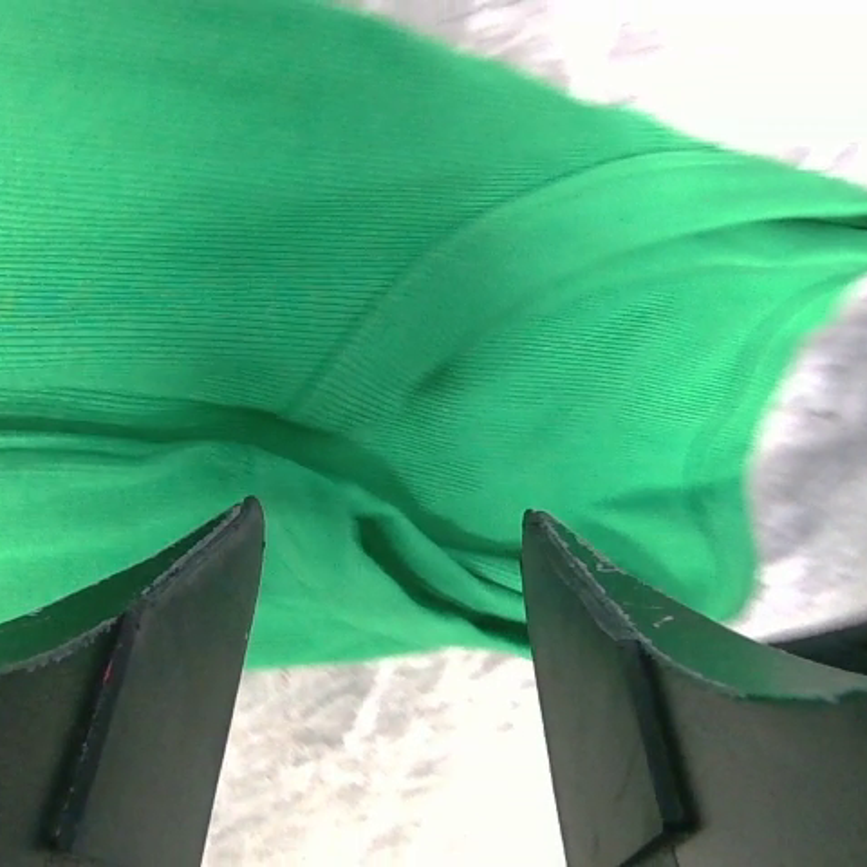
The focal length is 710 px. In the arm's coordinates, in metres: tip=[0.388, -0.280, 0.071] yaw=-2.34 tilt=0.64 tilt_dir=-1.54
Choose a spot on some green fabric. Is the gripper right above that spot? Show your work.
Green fabric: at (186, 257)
Where the gripper would land: (320, 441)
Error right in the picture ≈ -0.027 m
Error up in the picture ≈ 0.049 m
Picture right, in the arm's axes = (cos(yaw), sin(yaw)) = (cos(-2.34), sin(-2.34)) = (-0.696, -0.718)
Picture up, in the arm's axes = (-sin(yaw), cos(yaw)) = (0.718, -0.696)
Move = error right × picture right + error up × picture up = -0.027 × (-0.696, -0.718) + 0.049 × (0.718, -0.696) = (0.054, -0.015) m
Goal = tip + move = (0.388, -0.280) + (0.054, -0.015) = (0.442, -0.295) m
Length of the move = √(0.054² + (-0.015)²) = 0.056 m
Lined up (within 0.02 m)? 0.056 ≥ 0.02, so no
